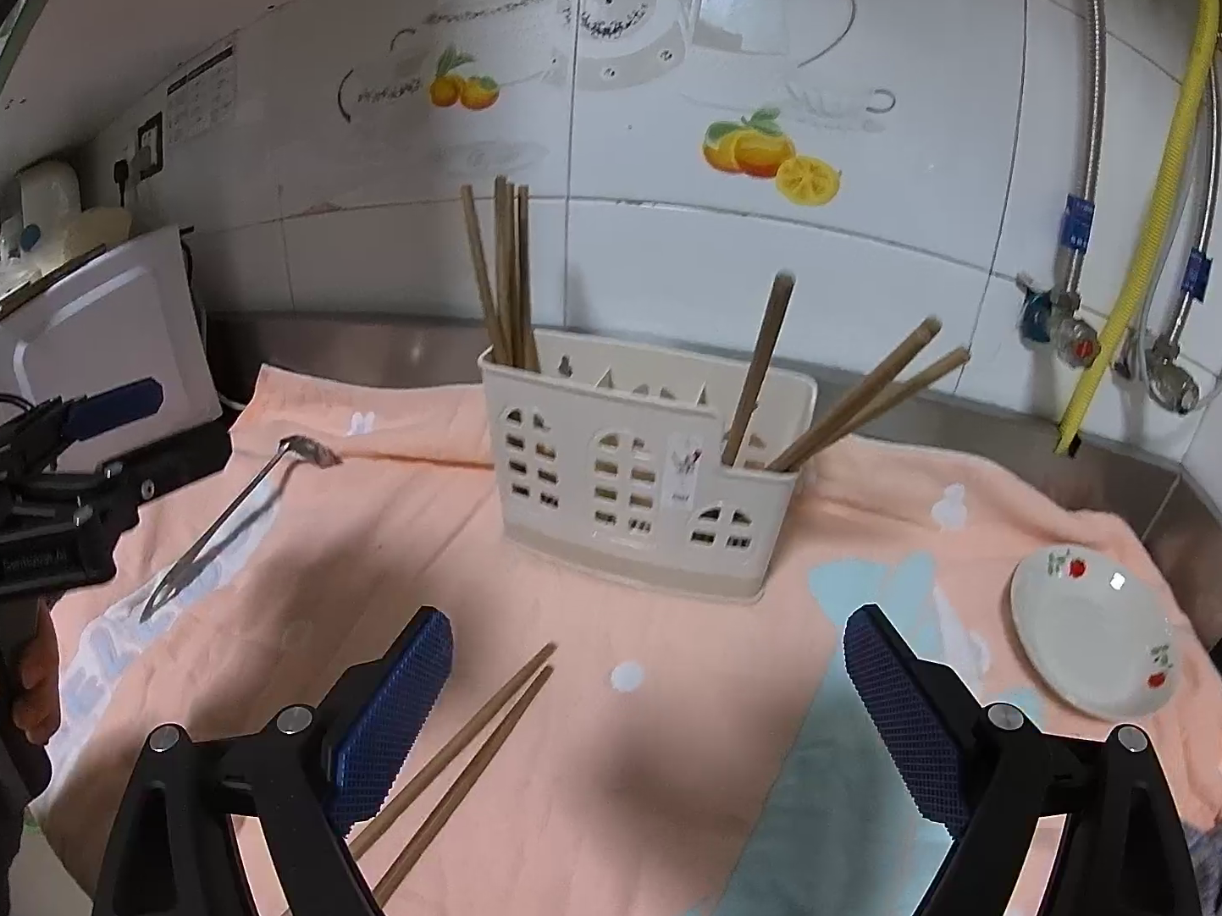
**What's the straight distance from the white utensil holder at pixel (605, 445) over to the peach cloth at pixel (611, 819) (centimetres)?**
20.2 cm

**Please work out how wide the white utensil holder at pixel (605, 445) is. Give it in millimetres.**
187 mm

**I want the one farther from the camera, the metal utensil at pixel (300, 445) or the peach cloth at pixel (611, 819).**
The metal utensil

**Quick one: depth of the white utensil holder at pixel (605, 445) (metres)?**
0.293 m

